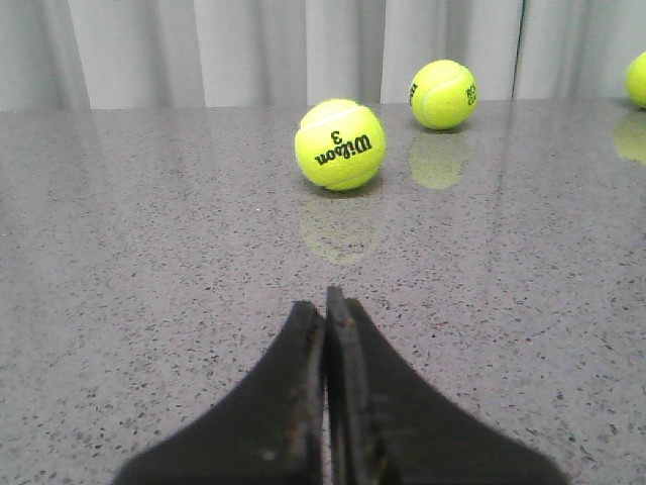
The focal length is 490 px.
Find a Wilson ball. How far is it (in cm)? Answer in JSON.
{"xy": [340, 144], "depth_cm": 35.9}
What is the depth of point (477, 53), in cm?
61.8
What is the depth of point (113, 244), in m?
0.335
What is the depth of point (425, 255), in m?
0.298
